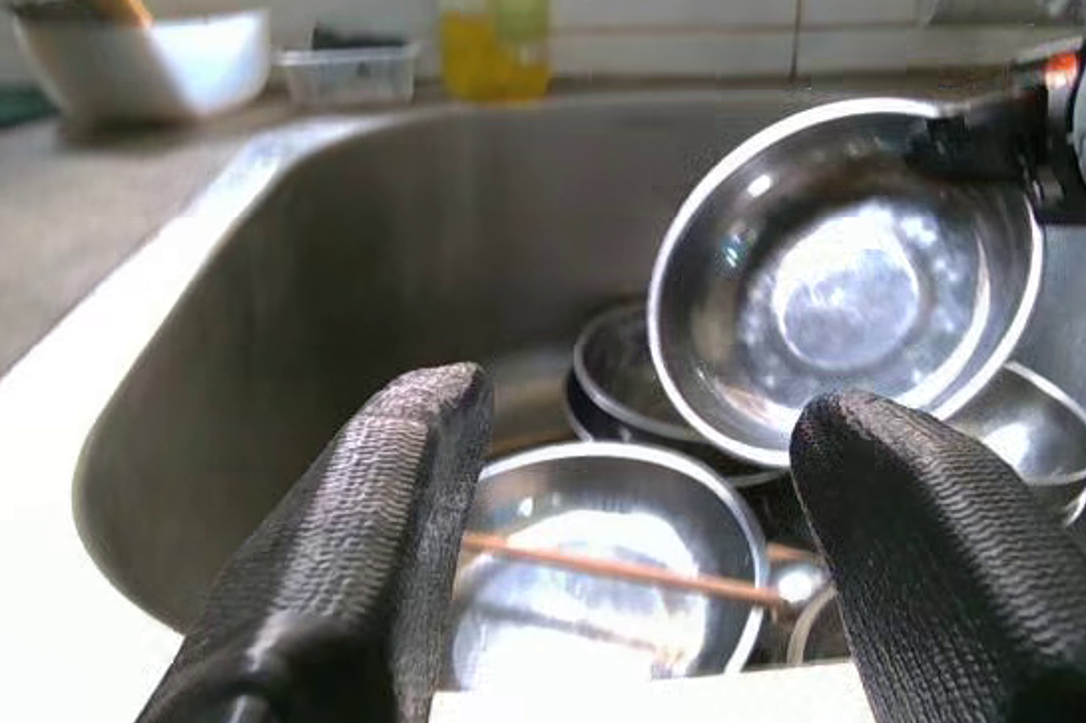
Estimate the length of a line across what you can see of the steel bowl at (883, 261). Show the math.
Real size ≈ 16.0 cm
Edges: (651, 332), (1032, 217)
Size in pixels = √((1032 − 651)² + (332 − 217)²) = 398 px
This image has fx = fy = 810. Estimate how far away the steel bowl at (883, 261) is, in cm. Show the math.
Depth = focal length × real size ÷ size in pixels = 810 × 16.0 ÷ 398 = 32.6 cm
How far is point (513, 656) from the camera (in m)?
0.35
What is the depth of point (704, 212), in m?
0.37
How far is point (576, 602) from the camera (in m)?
0.37
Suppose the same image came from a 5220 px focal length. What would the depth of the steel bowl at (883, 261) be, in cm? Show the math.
Depth = focal length × real size ÷ size in pixels = 5220 × 16.0 ÷ 398 = 209.8 cm
